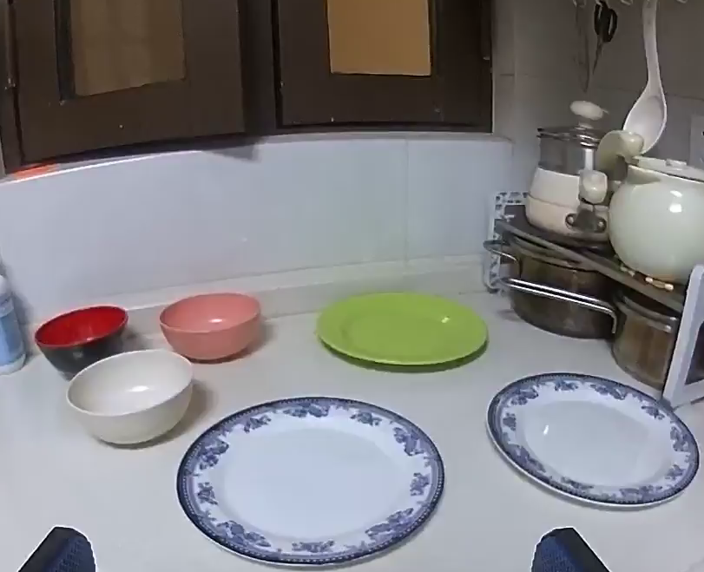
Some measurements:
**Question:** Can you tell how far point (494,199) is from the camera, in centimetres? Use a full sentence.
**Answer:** Point (494,199) sits 79.5 cm from the camera.

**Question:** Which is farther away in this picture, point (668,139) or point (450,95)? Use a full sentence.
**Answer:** Comparing point (450,95) and point (668,139), the more distant object is point (450,95).

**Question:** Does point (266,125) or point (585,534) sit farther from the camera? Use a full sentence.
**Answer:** Of the pair point (266,125) and point (585,534), the one farther out is point (266,125).

